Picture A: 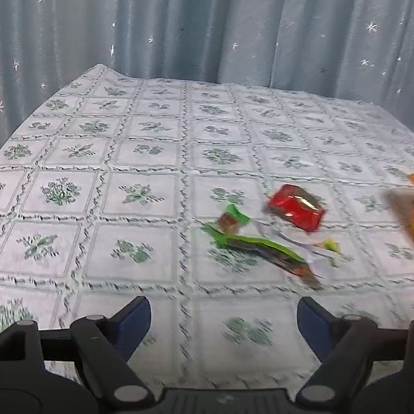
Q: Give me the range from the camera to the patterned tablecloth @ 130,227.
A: 32.2 cm
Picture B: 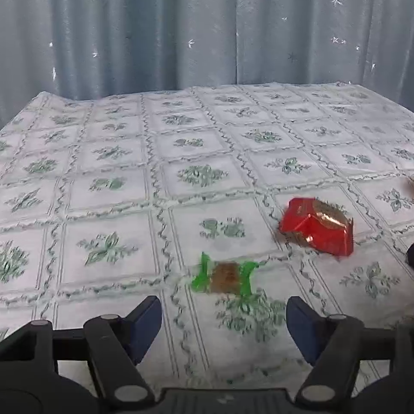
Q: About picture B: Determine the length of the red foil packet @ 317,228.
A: 6.4 cm
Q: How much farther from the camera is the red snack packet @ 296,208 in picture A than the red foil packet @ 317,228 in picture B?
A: 9.3 cm
